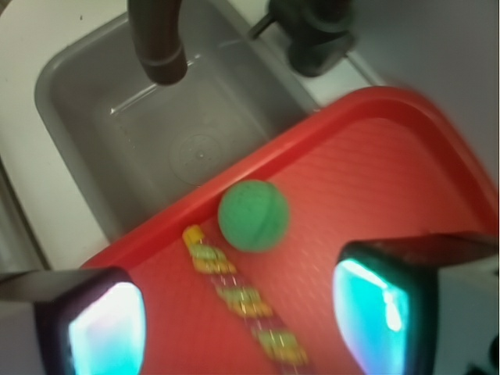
the green ball, width
A) 0.9in
B) 1.5in

B

